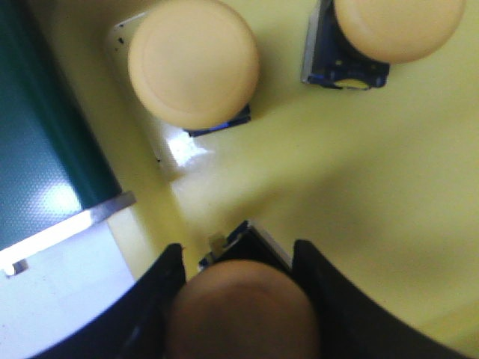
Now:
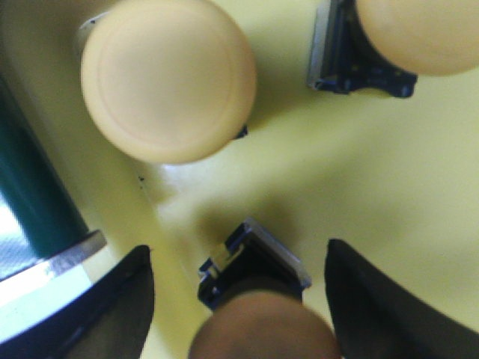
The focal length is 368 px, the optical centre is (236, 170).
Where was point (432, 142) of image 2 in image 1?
[408, 131]
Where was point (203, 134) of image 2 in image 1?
[219, 105]
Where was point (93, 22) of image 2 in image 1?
[121, 25]
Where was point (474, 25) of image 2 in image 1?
[423, 25]
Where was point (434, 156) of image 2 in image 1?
[410, 143]
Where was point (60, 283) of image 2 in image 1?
[85, 251]
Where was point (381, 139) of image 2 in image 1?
[364, 128]
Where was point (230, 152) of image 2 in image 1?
[235, 138]
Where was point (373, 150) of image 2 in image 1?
[358, 138]
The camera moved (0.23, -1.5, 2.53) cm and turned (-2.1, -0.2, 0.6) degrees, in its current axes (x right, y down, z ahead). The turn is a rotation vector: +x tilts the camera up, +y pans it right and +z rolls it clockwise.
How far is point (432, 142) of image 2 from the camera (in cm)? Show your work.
Same point in image 1: (408, 131)
Lens distortion: small
Corrected for the turn = (408, 131) rotated by (2.1, 0.2, -0.6) degrees = (410, 115)
Disparity in y = 115 - 142 = -27 px
Pixels from centre = 115 - 170 = -55 px
Depth = (focal length * move down - pixels from centre * move ahead) / disparity = (368 * (-1.5) - (-55) * 2.53) / (-27) = (-552 - (-139.15)) / (-27) = -412.85 / (-27) = 15.3 cm
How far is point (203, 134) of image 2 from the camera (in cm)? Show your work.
Same point in image 1: (219, 105)
Lens distortion: small
Corrected for the turn = (219, 105) rotated by (2.1, 0.2, -0.6) degrees = (219, 91)
Disparity in y = 91 - 134 = -43 px
Pixels from centre = 91 - 170 = -79 px
Depth = (focal length * move down - pixels from centre * move ahead) / disparity = (368 * (-1.5) - (-79) * 2.53) / (-43) = (-552 - (-199.87)) / (-43) = -352.13 / (-43) = 8.2 cm
